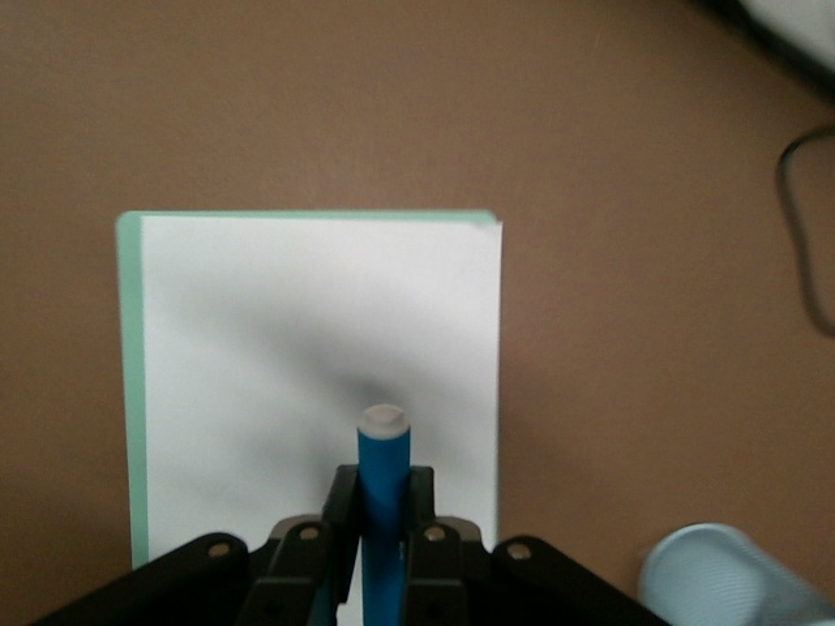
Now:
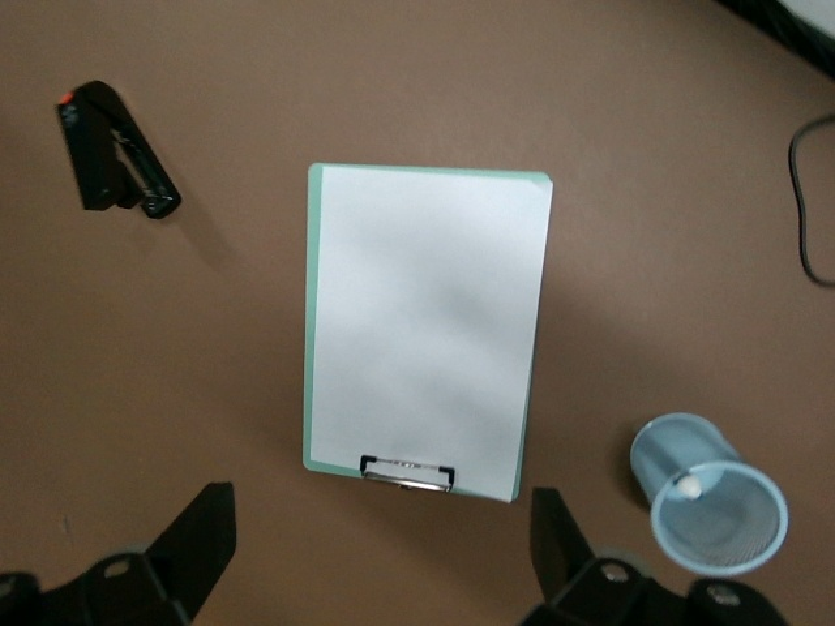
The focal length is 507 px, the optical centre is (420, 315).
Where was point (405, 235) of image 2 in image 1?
[287, 315]
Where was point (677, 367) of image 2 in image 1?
[685, 461]
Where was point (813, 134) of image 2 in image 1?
[805, 150]
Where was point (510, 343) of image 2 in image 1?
[463, 461]
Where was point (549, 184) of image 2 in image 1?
[497, 225]
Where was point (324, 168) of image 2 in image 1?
[143, 218]
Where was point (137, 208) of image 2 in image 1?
out of view
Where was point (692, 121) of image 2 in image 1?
[666, 139]
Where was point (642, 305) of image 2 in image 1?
[633, 384]
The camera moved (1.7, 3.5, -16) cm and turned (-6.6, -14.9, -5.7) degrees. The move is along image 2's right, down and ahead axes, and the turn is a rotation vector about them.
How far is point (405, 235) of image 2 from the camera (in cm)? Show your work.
Same point in image 1: (287, 315)
Lens distortion: small
With the camera's turn undone = (287, 315) rotated by (6.6, 14.9, 5.7) degrees = (425, 251)
Parallax in x = 425 − 405 = 20 px
Pixels from centre = 425 − 420 = 5 px
Depth = (focal length × move right − pixels from centre × move ahead) ÷ parallax = (507 × 1.7 − 5 × (-16)) ÷ 20 = (861.9 − (-80)) ÷ 20 = 941.9 ÷ 20 = 47.1 cm
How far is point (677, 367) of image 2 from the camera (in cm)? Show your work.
Same point in image 1: (685, 461)
Lens distortion: small
With the camera's turn undone = (685, 461) rotated by (6.6, 14.9, 5.7) degrees = (854, 457)
Parallax in x = 854 − 677 = 177 px
Pixels from centre = 854 − 420 = 434 px
Depth = (focal length × move right − pixels from centre × move ahead) ÷ parallax = (507 × 1.7 − 434 × (-16)) ÷ 177 = (861.9 − (-6944)) ÷ 177 = 7805.9 ÷ 177 = 44.1 cm
